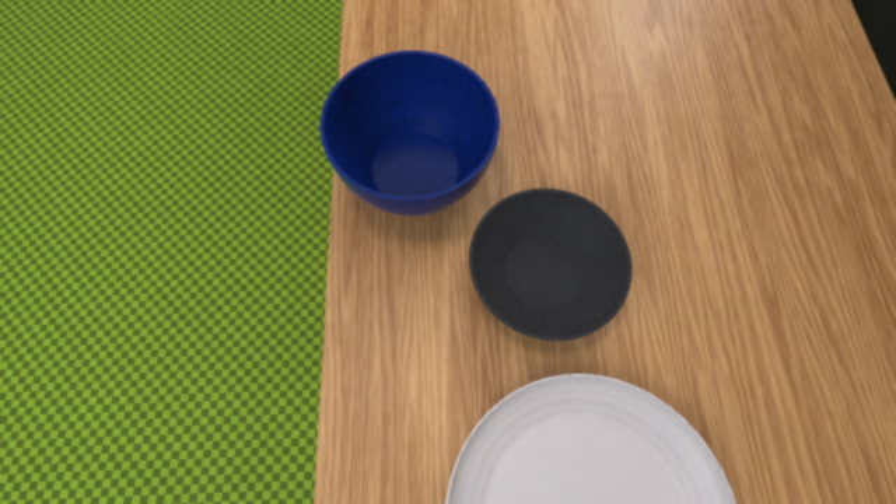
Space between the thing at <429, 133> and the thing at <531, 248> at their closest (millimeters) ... 22
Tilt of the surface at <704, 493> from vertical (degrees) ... 68
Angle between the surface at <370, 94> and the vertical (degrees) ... 16
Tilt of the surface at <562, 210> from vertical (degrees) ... 46
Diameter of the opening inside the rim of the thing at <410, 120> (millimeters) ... 138
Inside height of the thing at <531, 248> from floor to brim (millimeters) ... 29
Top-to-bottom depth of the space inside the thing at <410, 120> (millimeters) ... 74
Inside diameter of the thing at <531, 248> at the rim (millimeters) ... 126
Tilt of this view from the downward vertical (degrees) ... 22
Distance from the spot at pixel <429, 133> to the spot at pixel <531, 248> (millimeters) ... 151
